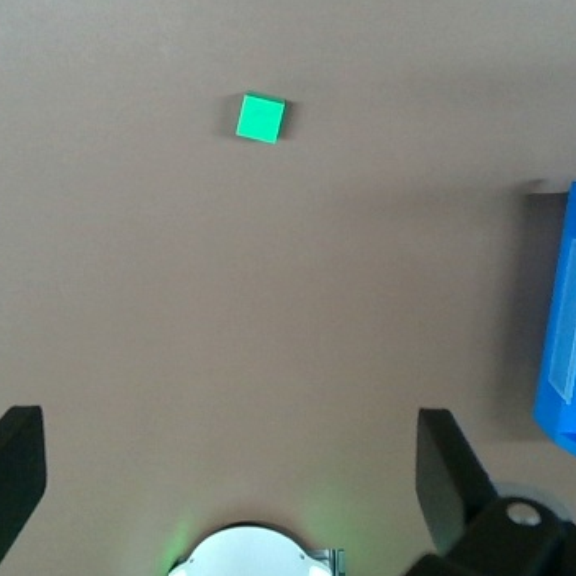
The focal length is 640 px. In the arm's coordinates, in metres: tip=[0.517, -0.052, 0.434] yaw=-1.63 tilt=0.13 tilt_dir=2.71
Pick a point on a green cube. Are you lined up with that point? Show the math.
Green cube: at (261, 117)
Where the gripper would land: (283, 177)
Error right in the image ~ -0.017 m
Error up in the image ~ 0.058 m
Image right, in the arm's axes = (cos(yaw), sin(yaw)) = (cos(-1.63), sin(-1.63)) = (-0.059, -0.998)
Image up, in the arm's axes = (-sin(yaw), cos(yaw)) = (0.998, -0.059)
Move = error right * image right + error up * image up = -0.017 * (-0.059, -0.998) + 0.058 * (0.998, -0.059) = (0.059, 0.014) m
Goal = tip + move = (0.517, -0.052) + (0.059, 0.014) = (0.576, -0.038) m
Distance to move = sqrt(0.059**2 + 0.014**2) = 0.061 m
Lined up (within 0.02 m)? 0.061 >= 0.02, so no
